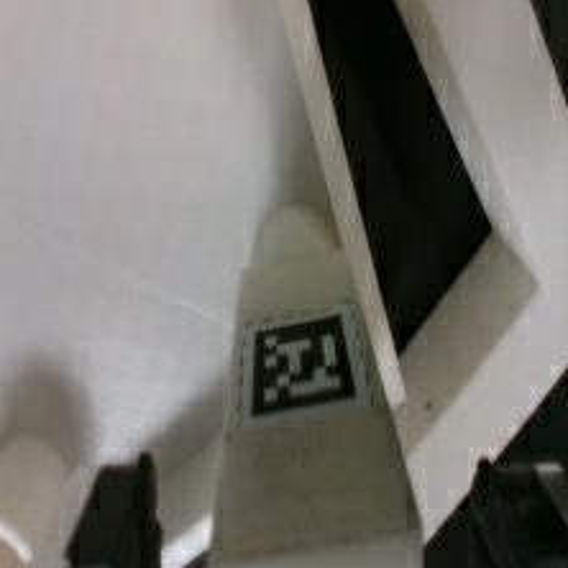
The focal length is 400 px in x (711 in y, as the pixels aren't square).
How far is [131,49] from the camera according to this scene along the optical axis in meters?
0.126

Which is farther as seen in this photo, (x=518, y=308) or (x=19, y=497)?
(x=19, y=497)

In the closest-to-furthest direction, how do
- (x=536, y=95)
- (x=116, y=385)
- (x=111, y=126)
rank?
(x=536, y=95) < (x=111, y=126) < (x=116, y=385)

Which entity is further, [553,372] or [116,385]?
[116,385]

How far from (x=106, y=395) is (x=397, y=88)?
0.397 feet

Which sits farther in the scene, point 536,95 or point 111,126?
point 111,126

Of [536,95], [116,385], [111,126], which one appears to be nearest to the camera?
[536,95]

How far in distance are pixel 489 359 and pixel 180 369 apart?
0.105 metres

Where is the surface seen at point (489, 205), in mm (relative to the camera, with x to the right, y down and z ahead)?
(66, -14, 128)

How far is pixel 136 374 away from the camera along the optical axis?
0.495 feet

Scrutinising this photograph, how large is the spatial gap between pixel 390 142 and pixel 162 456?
0.354 ft

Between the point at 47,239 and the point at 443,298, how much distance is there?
5.48 inches

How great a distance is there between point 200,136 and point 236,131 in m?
0.012

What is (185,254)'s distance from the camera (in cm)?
14.1

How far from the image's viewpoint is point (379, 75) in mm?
130

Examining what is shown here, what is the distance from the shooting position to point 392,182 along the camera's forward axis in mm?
138

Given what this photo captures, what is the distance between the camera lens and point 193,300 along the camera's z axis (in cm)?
14.5

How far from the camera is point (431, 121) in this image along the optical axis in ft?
0.438

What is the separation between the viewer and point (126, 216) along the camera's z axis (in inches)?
5.42

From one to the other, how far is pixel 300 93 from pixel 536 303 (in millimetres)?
79

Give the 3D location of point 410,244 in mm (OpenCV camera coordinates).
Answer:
(45, -8, 143)

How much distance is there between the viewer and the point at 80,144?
132mm

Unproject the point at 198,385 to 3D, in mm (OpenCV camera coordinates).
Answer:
(-32, 21, 152)
